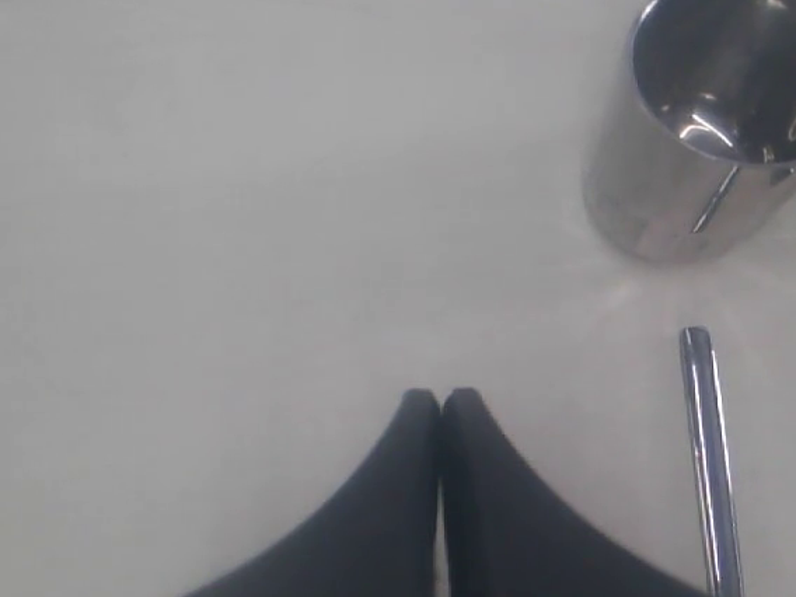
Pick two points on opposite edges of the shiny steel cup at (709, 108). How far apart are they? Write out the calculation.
Actual span ≈ 6.9 cm
Endpoints: (632, 29), (792, 193)
Span in pixels = √((792 − 632)² + (193 − 29)²) = 229 px
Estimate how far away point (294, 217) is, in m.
0.28
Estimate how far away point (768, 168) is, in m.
0.19
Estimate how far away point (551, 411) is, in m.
0.25
